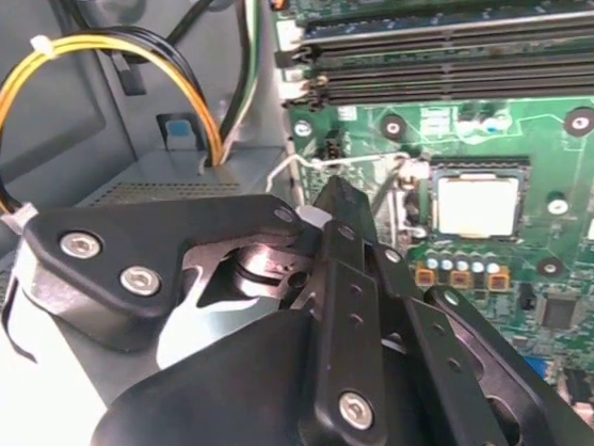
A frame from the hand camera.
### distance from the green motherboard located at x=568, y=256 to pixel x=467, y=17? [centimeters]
13cm.

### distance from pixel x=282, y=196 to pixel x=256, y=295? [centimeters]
12cm.

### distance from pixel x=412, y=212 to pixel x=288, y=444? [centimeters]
16cm.

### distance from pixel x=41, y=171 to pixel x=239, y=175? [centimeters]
9cm.

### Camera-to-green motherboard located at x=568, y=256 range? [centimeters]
20cm.

